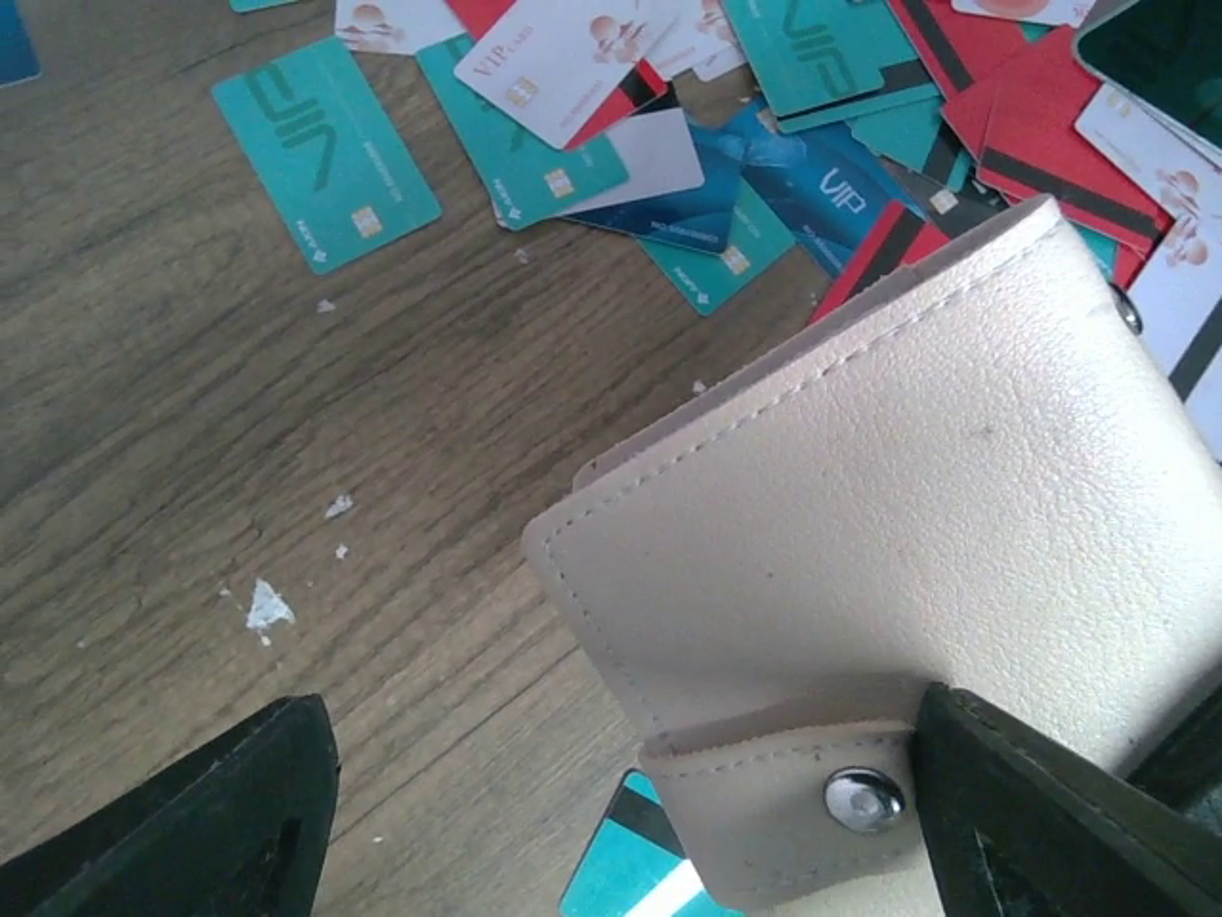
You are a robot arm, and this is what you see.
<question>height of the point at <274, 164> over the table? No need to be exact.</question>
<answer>Its height is 0 centimeters.</answer>
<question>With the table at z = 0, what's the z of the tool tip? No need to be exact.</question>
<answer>The tips are 18 centimeters up.</answer>
